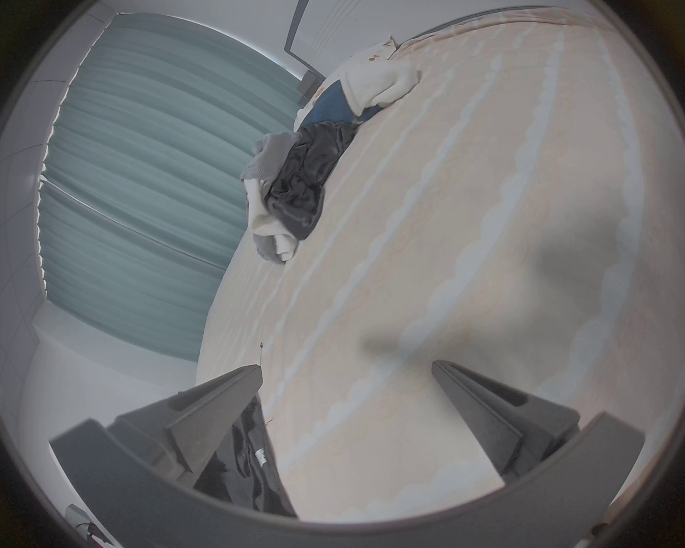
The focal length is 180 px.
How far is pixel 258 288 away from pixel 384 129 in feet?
1.25

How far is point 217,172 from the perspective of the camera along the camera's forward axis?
114.6 cm

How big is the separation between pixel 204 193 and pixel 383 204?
1.62 metres

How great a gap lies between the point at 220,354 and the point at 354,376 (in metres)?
0.56

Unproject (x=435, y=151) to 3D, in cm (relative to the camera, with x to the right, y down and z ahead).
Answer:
(8.8, -11.6, 14.4)

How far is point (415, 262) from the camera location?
126mm

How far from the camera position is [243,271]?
62.6 centimetres

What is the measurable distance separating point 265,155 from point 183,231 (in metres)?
1.58

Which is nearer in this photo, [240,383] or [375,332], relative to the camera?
[240,383]

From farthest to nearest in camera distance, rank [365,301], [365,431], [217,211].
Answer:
1. [217,211]
2. [365,301]
3. [365,431]

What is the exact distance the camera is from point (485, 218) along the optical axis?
0.10m

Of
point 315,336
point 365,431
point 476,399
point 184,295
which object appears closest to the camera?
point 476,399

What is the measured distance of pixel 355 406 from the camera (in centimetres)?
11.6

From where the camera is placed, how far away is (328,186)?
30.5 centimetres

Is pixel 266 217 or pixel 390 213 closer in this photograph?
pixel 390 213

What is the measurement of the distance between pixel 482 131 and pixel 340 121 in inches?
11.53

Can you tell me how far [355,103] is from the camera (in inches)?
10.20

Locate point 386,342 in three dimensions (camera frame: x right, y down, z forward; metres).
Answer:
(0.030, 0.046, 0.120)

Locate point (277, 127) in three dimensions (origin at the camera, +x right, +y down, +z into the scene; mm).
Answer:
(-493, -1122, 1143)

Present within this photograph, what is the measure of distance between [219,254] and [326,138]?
160.3 centimetres

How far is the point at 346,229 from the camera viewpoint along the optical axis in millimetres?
208

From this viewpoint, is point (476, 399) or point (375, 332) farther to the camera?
point (375, 332)

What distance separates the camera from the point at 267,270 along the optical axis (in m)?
0.38
